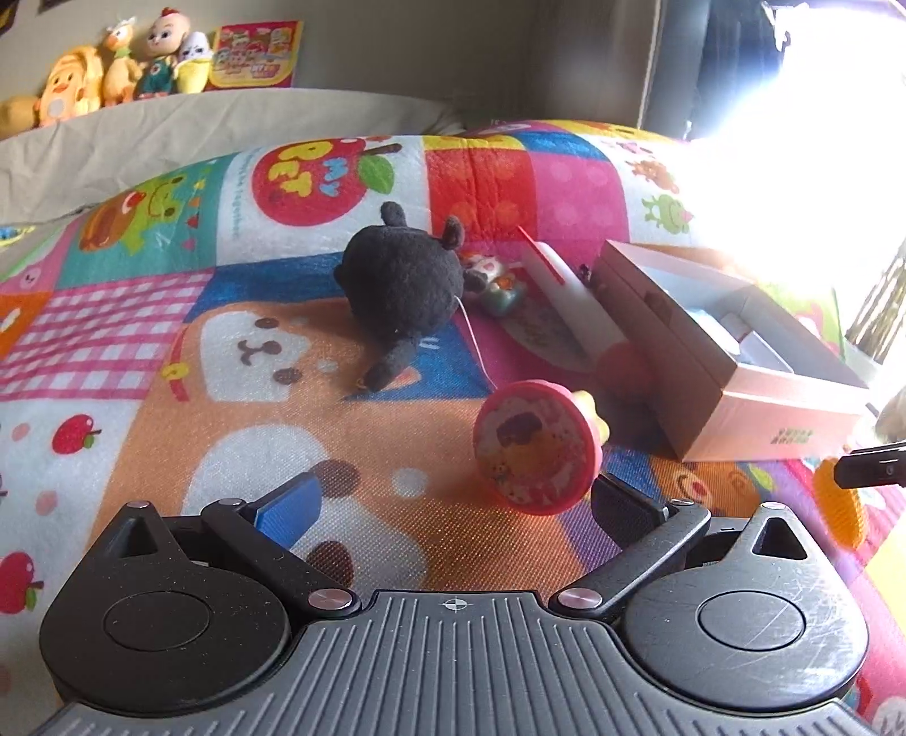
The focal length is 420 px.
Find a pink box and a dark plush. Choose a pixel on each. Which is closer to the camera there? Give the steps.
Pink box: at (718, 407), depth ≈ 19.5 cm
Dark plush: at (401, 277), depth ≈ 24.3 cm
Depths: 19.5 < 24.3
Answer: pink box
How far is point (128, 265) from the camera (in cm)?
30.8
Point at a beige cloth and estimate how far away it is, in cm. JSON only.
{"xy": [193, 133], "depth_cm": 74.0}
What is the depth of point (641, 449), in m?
0.223
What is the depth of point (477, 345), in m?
0.290
